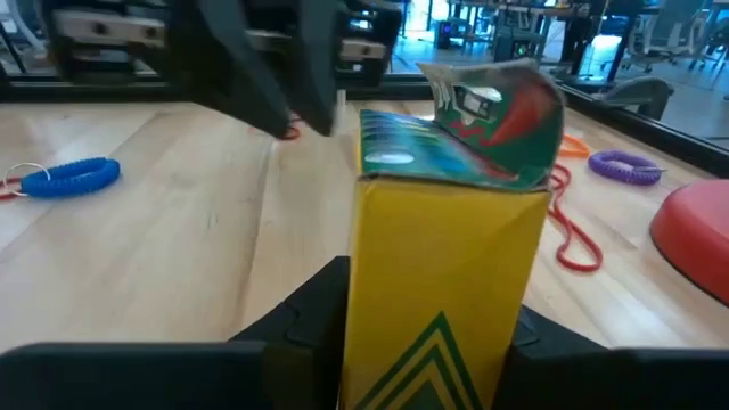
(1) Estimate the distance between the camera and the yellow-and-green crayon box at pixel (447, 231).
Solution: About 5.1 centimetres
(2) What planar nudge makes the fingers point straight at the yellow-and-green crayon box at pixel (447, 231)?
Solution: Right 0.1 centimetres and up 3.4 centimetres
